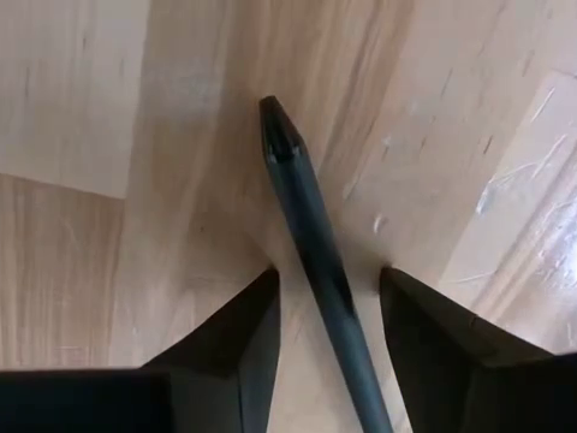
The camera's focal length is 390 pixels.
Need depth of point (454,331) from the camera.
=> 0.066 m
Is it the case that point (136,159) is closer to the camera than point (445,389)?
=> nope
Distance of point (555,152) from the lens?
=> 0.095 m
